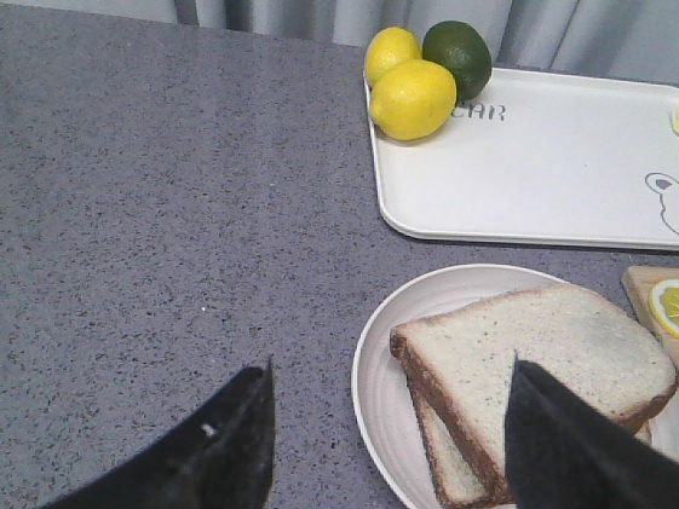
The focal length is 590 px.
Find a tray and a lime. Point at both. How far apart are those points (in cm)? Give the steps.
Tray: at (563, 160), depth ≈ 55.5 cm
Lime: at (453, 42), depth ≈ 54.9 cm
Offset in the image plane ≈ 14.9 cm
Depth offset = 55.5 − 54.9 = 0.6 cm
Straight-line distance = √(offset in the image plane² + depth offset²) = √(14.9² + 0.6²) = 14.9 cm
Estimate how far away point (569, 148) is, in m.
0.572
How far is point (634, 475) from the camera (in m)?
0.076
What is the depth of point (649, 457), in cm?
8.0
